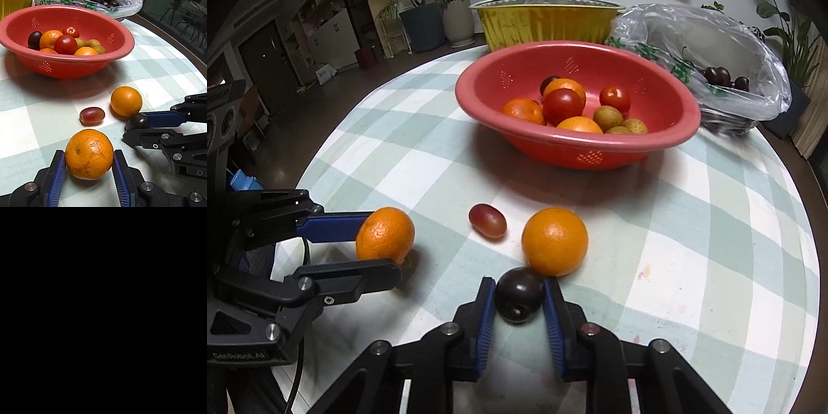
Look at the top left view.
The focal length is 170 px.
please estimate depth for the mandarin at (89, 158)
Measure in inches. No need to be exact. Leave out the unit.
4

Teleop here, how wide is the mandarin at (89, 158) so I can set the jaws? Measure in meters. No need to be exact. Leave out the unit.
0.03

